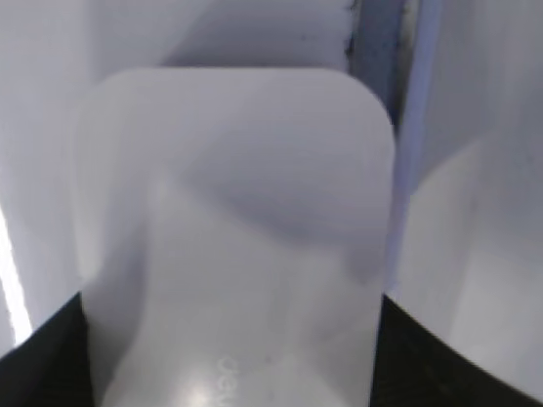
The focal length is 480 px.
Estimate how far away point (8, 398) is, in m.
0.073
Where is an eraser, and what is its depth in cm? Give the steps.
Location: (230, 224)
Endpoints: (79, 267), (379, 267)
Apparent span = 379 − 79 = 300 px
Physical span ≈ 6.0 cm
Depth = focal length × physical span / apparent span = 480 × 6.0 / 300 = 9.6 cm
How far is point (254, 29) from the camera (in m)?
0.111
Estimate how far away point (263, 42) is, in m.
0.112
